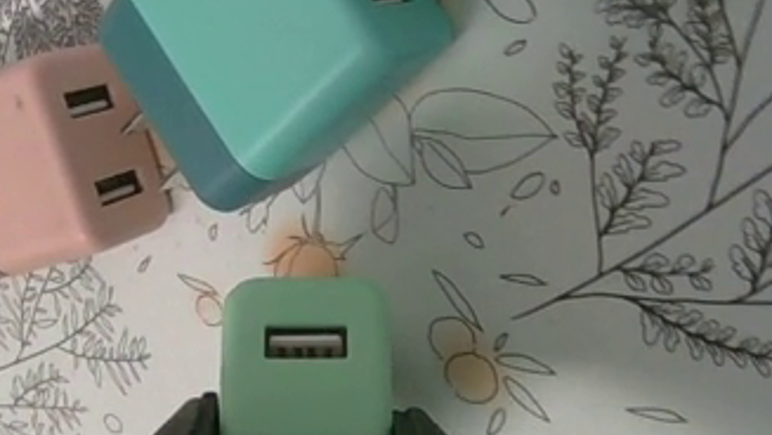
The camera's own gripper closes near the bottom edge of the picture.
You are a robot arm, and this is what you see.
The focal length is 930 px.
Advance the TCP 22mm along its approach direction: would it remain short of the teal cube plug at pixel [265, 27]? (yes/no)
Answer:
yes
